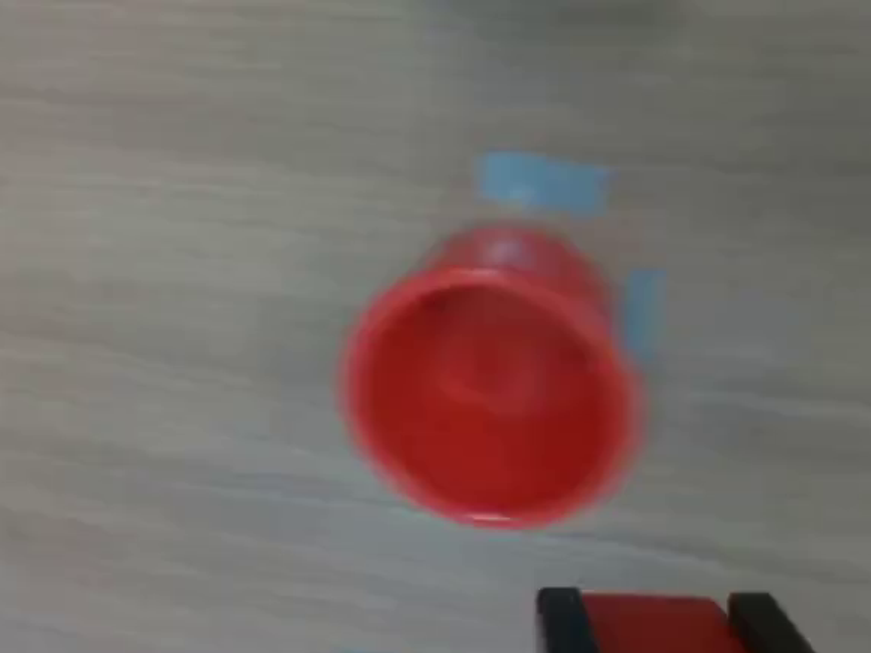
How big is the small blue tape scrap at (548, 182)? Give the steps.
Physical size ≈ 4.6 cm
Edges: (480, 173), (605, 191)
Size in the image = √((605 - 480)² + (191 - 173)²) = 126 px
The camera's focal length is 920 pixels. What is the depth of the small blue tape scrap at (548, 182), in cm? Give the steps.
Distance from the camera = focal length · physical size / size in the image = 920 · 4.6 / 126 = 33.6 cm
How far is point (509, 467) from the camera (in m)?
0.33
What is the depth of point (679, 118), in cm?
31.8
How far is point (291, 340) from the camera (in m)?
0.38
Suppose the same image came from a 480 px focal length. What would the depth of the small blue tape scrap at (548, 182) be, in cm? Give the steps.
Distance from the camera = focal length · physical size / size in the image = 480 · 4.6 / 126 = 17.5 cm
